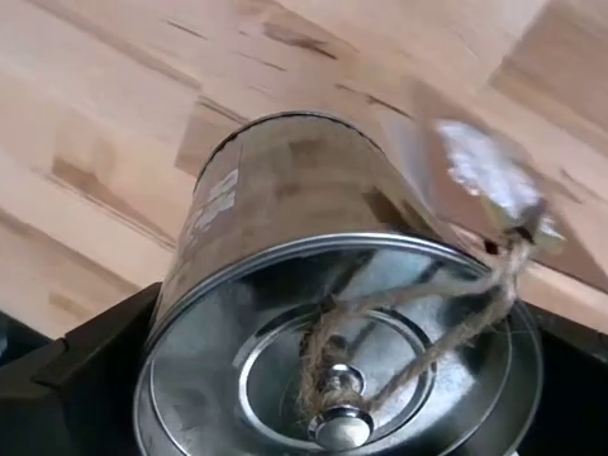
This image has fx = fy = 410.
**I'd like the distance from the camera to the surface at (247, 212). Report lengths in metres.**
about 0.078 metres

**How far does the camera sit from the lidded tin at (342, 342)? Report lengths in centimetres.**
about 7.4 centimetres

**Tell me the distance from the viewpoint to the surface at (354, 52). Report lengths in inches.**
about 6.5 inches

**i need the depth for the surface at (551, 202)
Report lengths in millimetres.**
about 176 millimetres

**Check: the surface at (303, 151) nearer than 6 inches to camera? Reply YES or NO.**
YES

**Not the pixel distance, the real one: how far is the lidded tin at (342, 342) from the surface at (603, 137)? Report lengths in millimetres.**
about 148 millimetres

